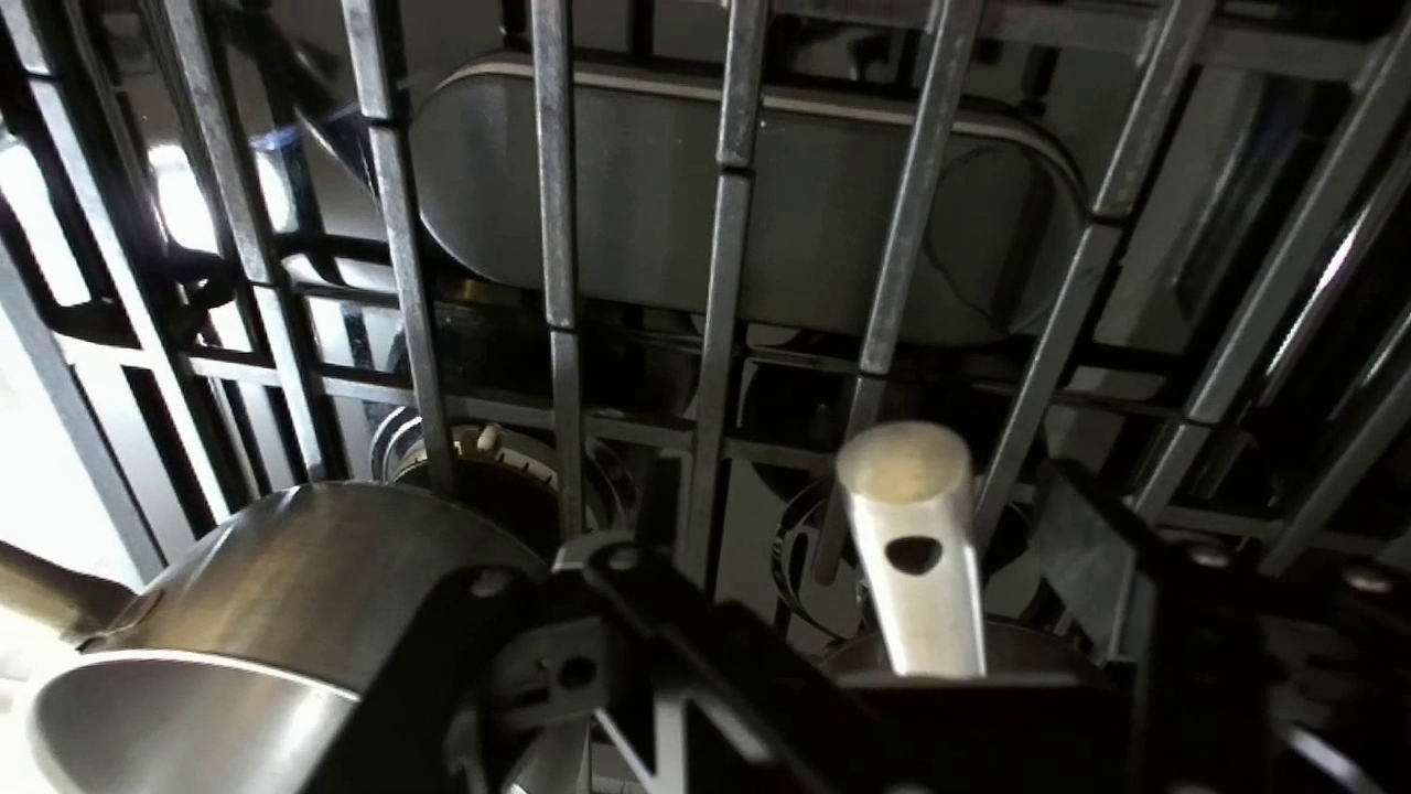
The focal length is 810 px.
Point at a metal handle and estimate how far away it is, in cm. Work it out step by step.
Location: (71, 602)
Endpoints: (46, 627), (67, 569)
Size in pixels = sqrt((67 - 46)**2 + (627 - 569)**2) = 62 px
Physical size ~ 1.8 cm
Depth = focal length * physical size / size in pixels = 810 * 1.8 / 62 = 23.5 cm
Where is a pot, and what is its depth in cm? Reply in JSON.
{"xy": [198, 704], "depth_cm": 33.1}
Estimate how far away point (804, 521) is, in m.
0.361
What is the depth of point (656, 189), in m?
0.266
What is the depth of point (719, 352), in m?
0.261
